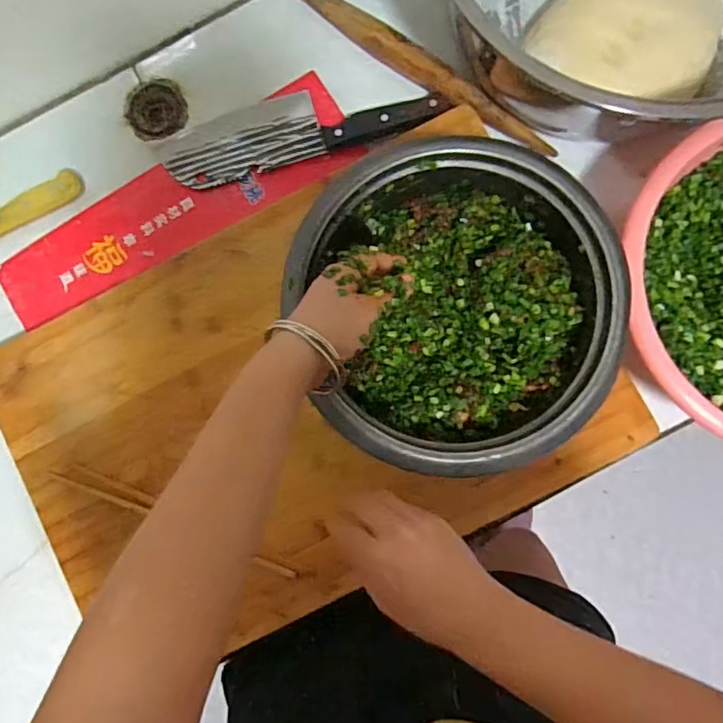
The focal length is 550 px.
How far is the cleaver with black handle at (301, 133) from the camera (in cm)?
57.5
